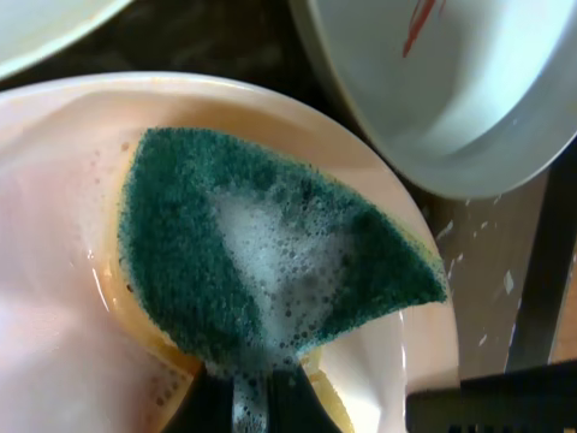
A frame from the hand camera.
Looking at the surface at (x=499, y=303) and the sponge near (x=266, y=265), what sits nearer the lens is the sponge near (x=266, y=265).
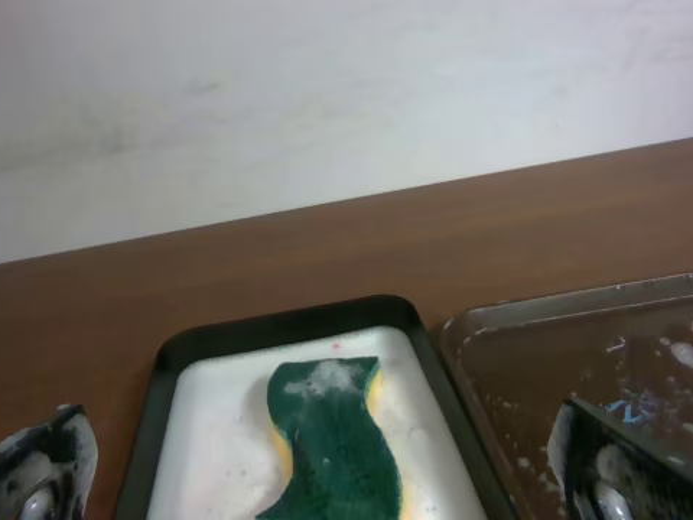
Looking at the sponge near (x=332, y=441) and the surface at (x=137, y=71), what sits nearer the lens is the sponge near (x=332, y=441).
